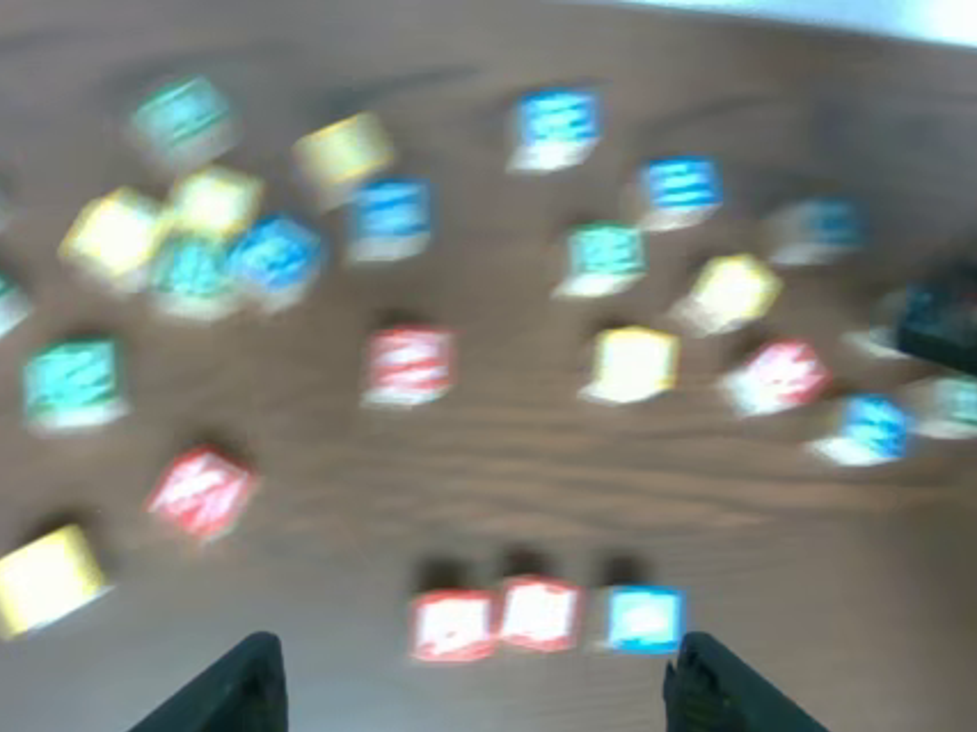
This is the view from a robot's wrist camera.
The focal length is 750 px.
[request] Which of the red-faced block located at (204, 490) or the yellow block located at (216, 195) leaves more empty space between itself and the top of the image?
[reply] the red-faced block
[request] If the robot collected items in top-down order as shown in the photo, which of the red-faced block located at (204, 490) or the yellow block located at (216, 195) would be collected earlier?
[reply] the yellow block
